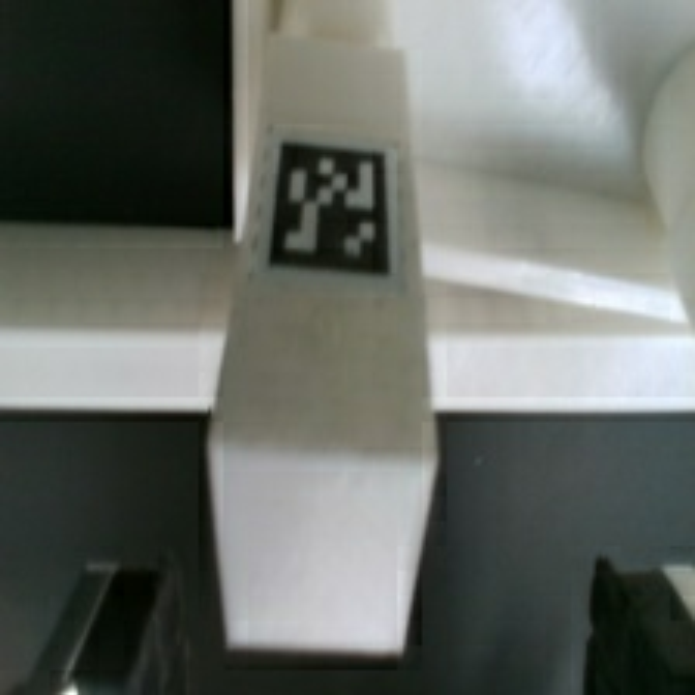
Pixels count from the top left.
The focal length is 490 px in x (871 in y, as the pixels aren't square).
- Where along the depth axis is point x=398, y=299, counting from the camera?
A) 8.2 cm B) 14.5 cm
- A)
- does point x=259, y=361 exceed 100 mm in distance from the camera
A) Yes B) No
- B)
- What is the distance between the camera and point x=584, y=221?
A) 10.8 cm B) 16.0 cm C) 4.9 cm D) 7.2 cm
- B)
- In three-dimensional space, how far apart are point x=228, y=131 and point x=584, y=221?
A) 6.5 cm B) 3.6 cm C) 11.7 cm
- C)
